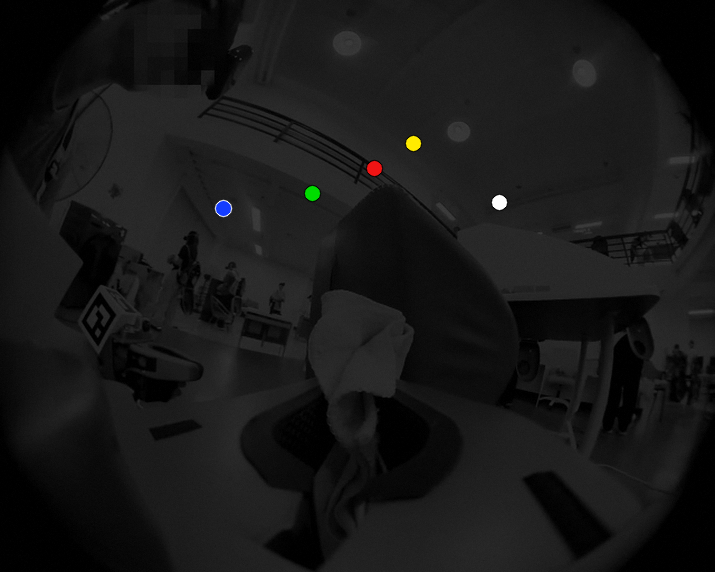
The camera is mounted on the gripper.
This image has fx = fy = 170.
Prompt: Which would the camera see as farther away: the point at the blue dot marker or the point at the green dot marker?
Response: the point at the blue dot marker

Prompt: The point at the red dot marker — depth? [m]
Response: 2.92 meters

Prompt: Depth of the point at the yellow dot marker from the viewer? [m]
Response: 3.52 meters

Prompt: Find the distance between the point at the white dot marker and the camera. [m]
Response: 4.86 meters

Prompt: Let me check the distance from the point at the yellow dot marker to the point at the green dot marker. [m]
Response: 3.44 meters

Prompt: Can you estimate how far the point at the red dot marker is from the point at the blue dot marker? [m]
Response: 4.01 meters

